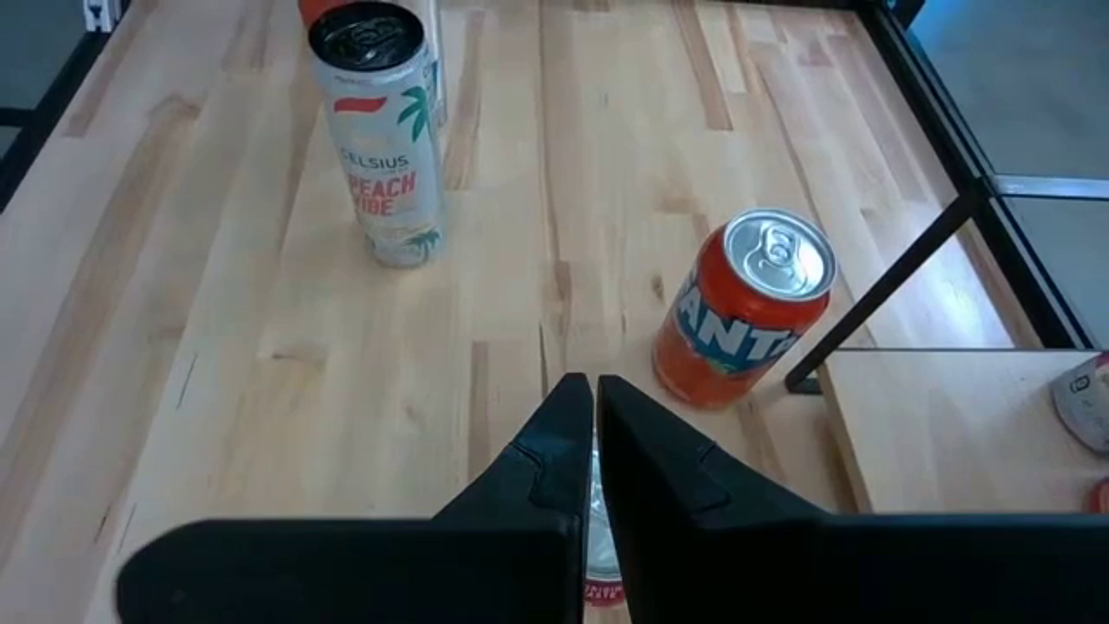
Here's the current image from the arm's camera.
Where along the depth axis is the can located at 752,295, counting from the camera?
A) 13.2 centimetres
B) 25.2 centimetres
B
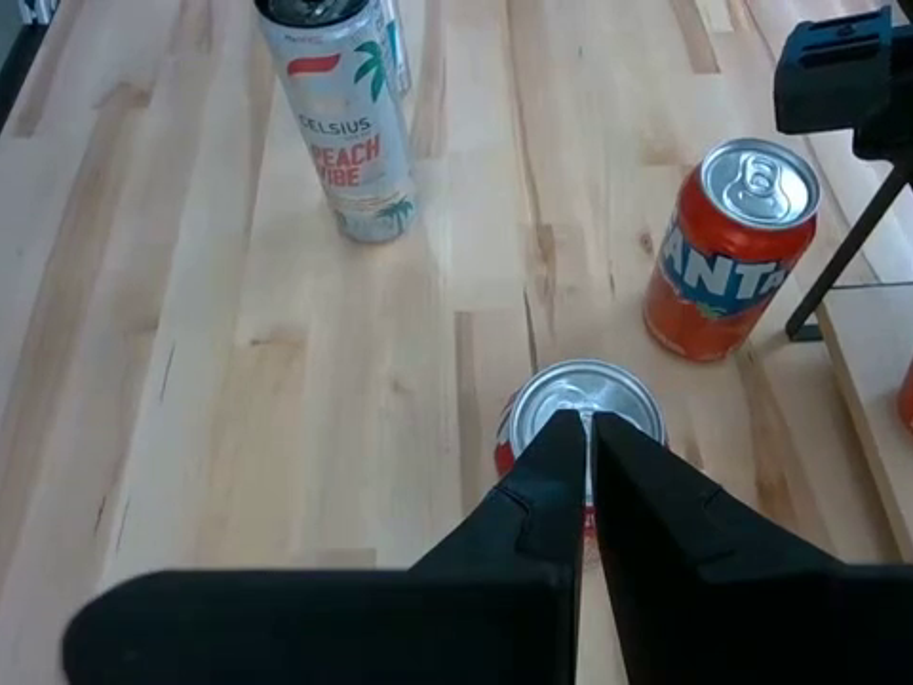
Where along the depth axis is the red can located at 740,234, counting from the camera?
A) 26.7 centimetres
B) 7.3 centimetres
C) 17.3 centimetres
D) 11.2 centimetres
A
